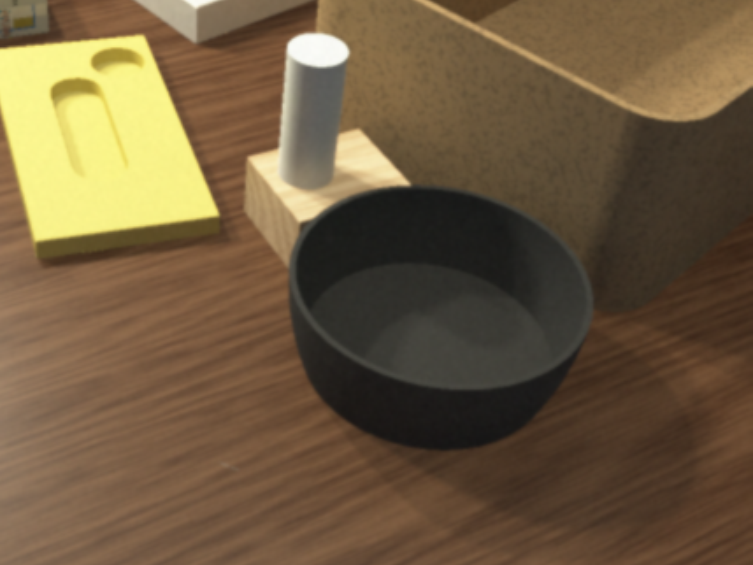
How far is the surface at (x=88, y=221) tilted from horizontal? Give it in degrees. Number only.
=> 0
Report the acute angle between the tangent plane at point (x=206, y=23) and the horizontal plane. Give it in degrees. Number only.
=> 90
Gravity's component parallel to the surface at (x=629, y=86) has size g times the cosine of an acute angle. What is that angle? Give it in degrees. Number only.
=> 90
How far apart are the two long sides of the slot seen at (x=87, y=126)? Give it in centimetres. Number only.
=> 2.8
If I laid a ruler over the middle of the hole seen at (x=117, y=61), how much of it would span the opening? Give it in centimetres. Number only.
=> 3.0
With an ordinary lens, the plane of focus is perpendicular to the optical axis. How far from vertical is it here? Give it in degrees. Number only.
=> 41
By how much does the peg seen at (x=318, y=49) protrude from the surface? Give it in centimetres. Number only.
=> 6.8
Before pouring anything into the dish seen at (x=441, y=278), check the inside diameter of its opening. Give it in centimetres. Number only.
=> 12.4
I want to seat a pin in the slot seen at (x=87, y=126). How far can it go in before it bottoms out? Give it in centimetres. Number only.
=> 0.9
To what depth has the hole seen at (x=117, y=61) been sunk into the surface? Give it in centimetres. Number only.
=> 0.9
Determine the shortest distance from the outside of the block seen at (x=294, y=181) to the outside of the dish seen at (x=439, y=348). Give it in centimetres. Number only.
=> 0.6
